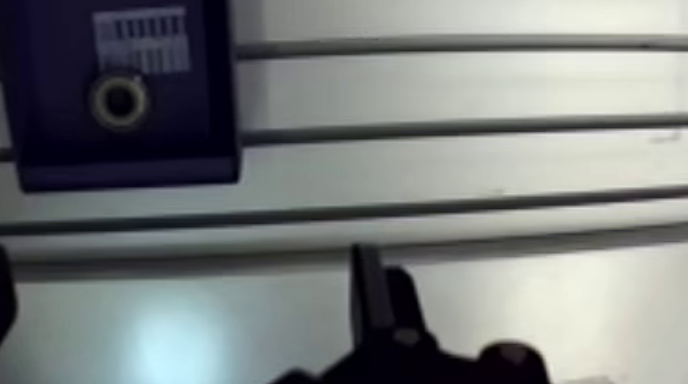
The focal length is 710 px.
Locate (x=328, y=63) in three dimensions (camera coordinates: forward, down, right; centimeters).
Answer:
(38.0, -7.0, -0.8)

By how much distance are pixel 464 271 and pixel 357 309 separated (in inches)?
11.75

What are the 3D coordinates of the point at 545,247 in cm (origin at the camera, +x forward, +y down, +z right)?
(43.4, 3.5, 12.8)

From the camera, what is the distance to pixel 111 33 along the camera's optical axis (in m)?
0.36

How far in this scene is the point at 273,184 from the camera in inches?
16.03

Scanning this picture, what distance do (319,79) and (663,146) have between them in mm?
222

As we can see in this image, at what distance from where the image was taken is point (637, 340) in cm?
46.8

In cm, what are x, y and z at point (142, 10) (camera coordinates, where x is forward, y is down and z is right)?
(35.3, -9.6, -10.6)

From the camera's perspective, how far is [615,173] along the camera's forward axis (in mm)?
422

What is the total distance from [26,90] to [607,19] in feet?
1.09

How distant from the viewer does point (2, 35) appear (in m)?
0.33

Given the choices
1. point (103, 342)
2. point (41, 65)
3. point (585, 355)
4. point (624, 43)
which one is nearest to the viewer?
point (41, 65)

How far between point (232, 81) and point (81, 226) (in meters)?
0.14

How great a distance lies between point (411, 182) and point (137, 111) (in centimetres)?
16.2

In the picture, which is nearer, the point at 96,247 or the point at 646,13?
the point at 646,13

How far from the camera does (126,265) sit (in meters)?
0.42

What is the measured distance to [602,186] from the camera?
42.5 centimetres

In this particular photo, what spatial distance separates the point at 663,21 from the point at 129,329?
382mm

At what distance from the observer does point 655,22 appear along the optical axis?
15.10 inches

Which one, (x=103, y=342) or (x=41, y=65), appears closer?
(x=41, y=65)

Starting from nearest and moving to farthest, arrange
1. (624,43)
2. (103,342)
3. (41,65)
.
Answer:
(41,65) < (624,43) < (103,342)

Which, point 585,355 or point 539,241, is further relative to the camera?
point 585,355

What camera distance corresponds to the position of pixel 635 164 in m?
0.42
